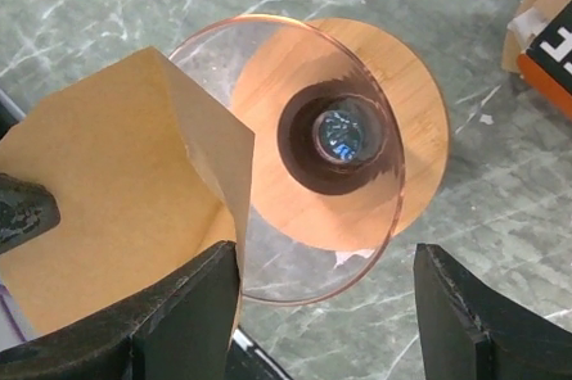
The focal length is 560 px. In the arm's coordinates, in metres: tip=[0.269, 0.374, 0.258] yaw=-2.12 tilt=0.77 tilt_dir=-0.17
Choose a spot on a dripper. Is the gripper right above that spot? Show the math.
Dripper: pixel (333, 153)
Where the gripper would land: (430, 177)
Error right in the image ≈ -0.055 m
Error up in the image ≈ 0.009 m
Image right, in the arm's axes = (cos(yaw), sin(yaw)) = (cos(-2.12), sin(-2.12)) = (-0.522, -0.853)
Image up, in the arm's axes = (-sin(yaw), cos(yaw)) = (0.853, -0.522)
Move = error right × image right + error up × image up = -0.055 × (-0.522, -0.853) + 0.009 × (0.853, -0.522) = (0.036, 0.042) m
Target = tip + move = (0.269, 0.374) + (0.036, 0.042) = (0.305, 0.416) m
Distance to move = √(0.036² + 0.042²) = 0.055 m
Lined up (within 0.02 m)? 0.055 ≥ 0.02, so no
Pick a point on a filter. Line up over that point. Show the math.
Filter: pixel (115, 193)
Where the gripper would land: (430, 177)
Error right in the image ≈ -0.065 m
Error up in the image ≈ 0.013 m, after correcting for the viewing angle (in raw pixels, the point is below the landing spot)
Image right, in the arm's axes = (cos(yaw), sin(yaw)) = (cos(-2.12), sin(-2.12)) = (-0.522, -0.853)
Image up, in the arm's axes = (-sin(yaw), cos(yaw)) = (0.853, -0.522)
Move = error right × image right + error up × image up = -0.065 × (-0.522, -0.853) + 0.013 × (0.853, -0.522) = (0.045, 0.049) m
Target = tip + move = (0.269, 0.374) + (0.045, 0.049) = (0.314, 0.423) m
Distance to move = √(0.045² + 0.049²) = 0.067 m
Lined up to begin with (within 0.02 m)? 0.067 ≥ 0.02, so no
